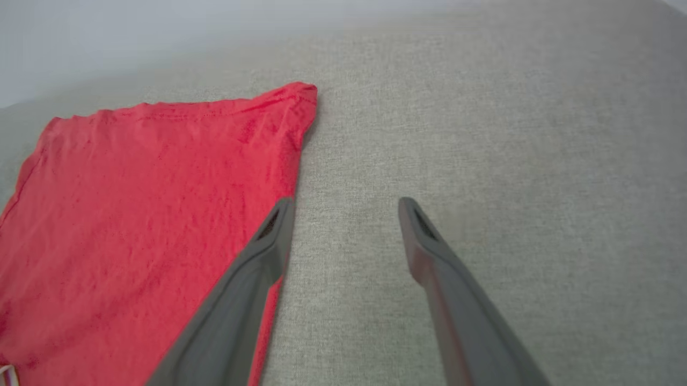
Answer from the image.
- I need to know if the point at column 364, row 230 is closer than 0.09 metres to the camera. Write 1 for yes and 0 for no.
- 0
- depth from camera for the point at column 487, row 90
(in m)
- About 0.206 metres from the camera.
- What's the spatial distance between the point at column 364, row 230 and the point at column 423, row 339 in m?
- Estimated: 0.072 metres.
